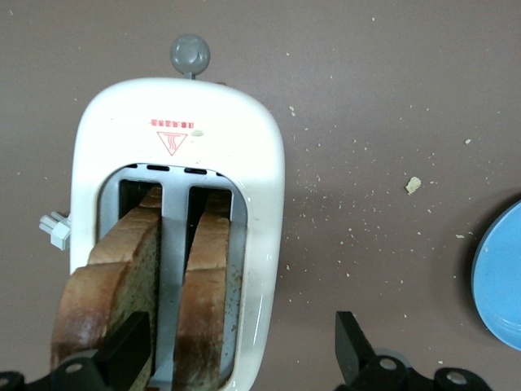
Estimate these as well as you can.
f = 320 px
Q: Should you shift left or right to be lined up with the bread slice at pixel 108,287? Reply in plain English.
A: From the hand's current position, the bread slice at pixel 108,287 is to the left.
